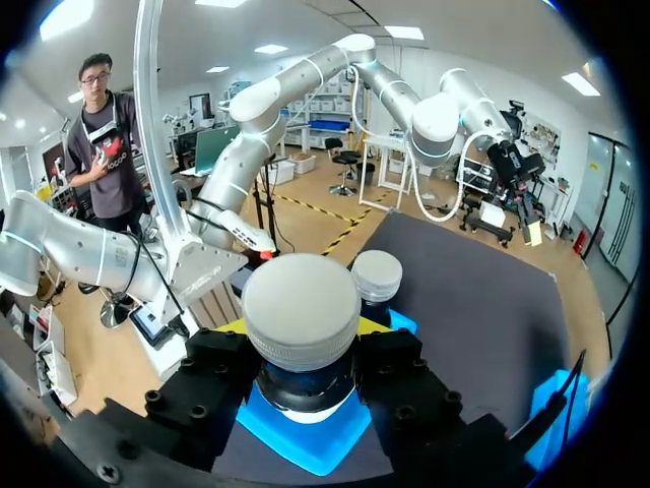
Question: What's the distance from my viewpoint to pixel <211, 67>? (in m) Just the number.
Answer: 3.72

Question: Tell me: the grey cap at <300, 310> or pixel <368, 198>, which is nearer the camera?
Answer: grey cap at <300, 310>

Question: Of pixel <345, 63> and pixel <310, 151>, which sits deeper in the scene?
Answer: pixel <310, 151>

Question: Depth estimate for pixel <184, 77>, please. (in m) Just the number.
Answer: 3.52

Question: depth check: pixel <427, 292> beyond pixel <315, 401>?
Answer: Yes

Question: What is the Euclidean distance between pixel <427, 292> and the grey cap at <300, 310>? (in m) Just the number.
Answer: 0.40

